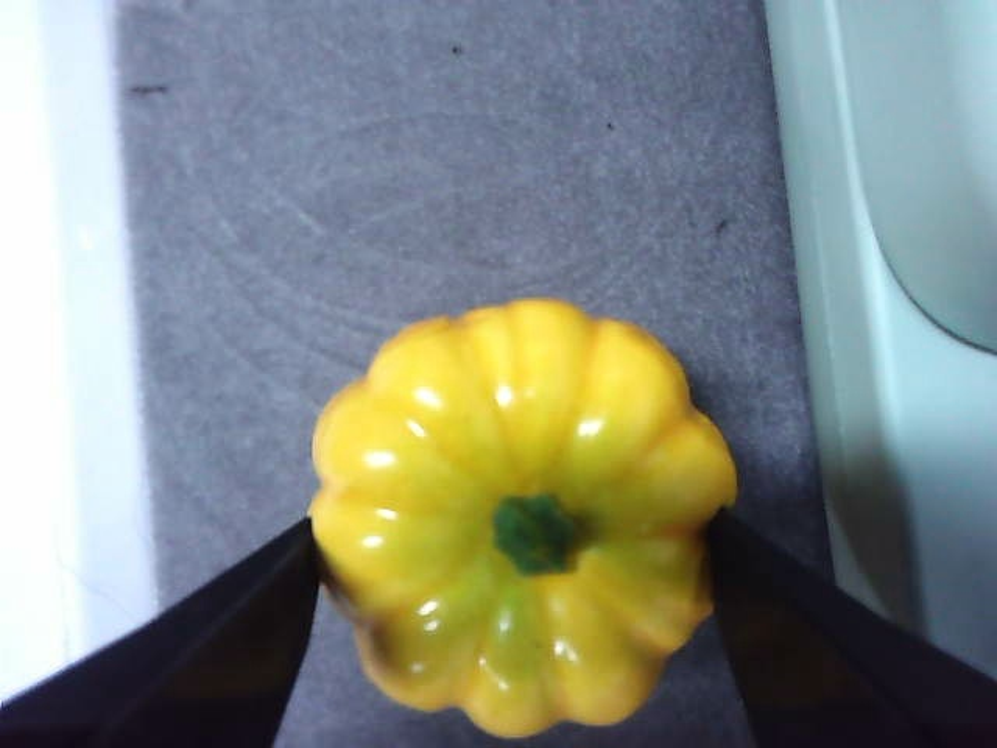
How far would the fingers have to move in a straight line to touch the pumpkin at (521, 505), in metres? Digits only. -> 0.016
